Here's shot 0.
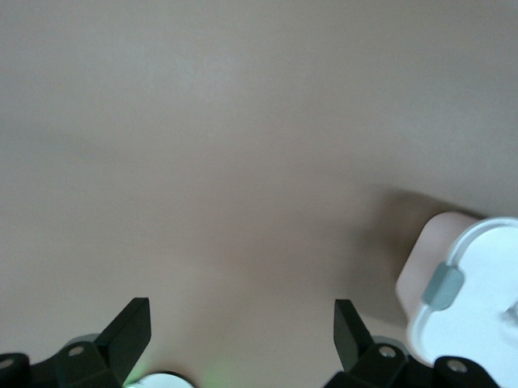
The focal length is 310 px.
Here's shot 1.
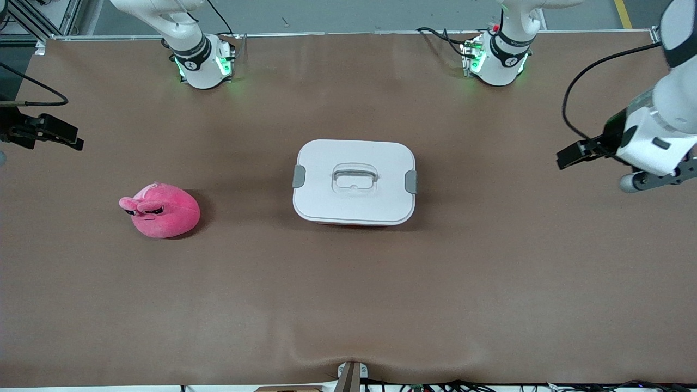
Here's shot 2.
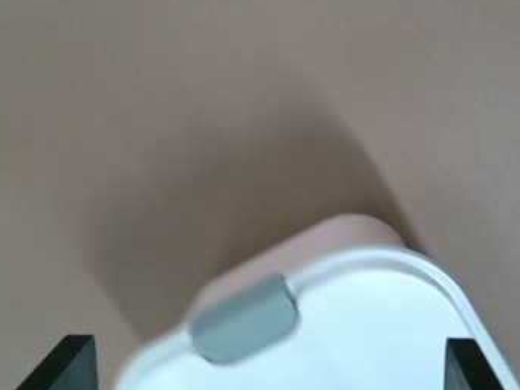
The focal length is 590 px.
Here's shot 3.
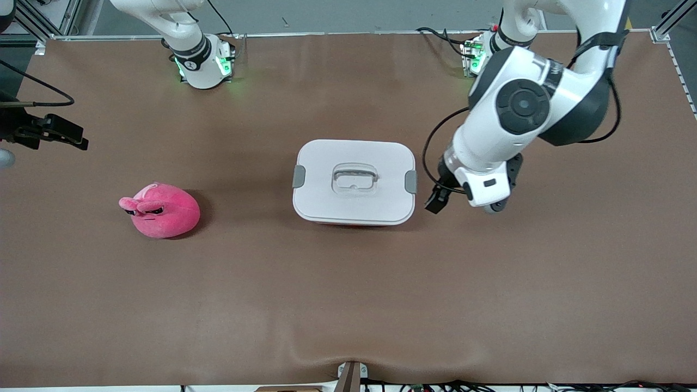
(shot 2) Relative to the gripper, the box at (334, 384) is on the right.
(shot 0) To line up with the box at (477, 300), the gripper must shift right.
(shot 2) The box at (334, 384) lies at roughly 35.4cm from the camera.
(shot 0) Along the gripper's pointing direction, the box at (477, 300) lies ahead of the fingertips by 25.8cm.
